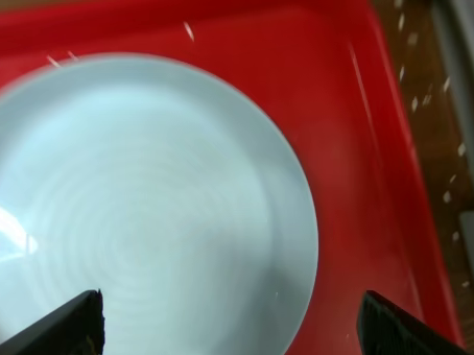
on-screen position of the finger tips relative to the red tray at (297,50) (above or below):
below
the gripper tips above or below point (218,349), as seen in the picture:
above
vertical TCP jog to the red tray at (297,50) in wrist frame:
up: 6 cm
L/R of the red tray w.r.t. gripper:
right
